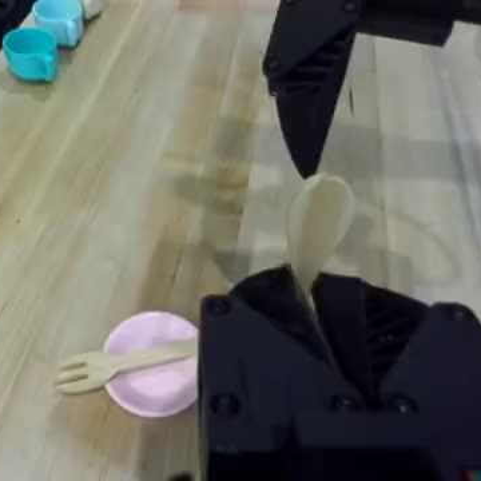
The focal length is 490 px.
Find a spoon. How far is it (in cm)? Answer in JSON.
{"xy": [315, 230], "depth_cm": 19.7}
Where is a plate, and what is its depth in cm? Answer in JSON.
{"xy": [155, 382], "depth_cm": 34.8}
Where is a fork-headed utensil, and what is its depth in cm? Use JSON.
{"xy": [123, 361], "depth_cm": 34.2}
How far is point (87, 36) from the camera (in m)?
0.61
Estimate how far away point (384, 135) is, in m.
0.55
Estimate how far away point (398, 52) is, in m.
0.65
